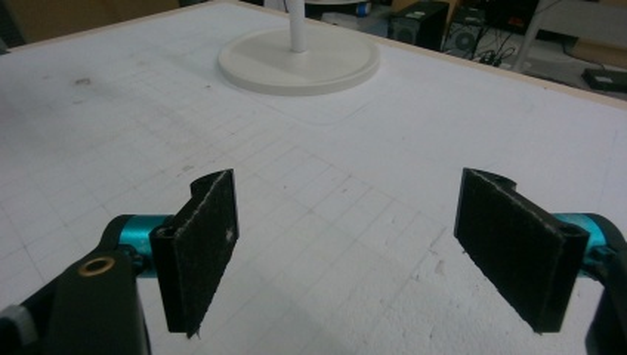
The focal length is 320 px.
point 237,136 depth:
29 centimetres
depth order point 442,163 vs point 299,232 - farther:
point 442,163
point-to-point distance point 259,136–point 460,215:
22 centimetres
point 299,232 distance from point 442,163:
13 centimetres
nearest pick (point 21,261, point 259,136):
point 21,261
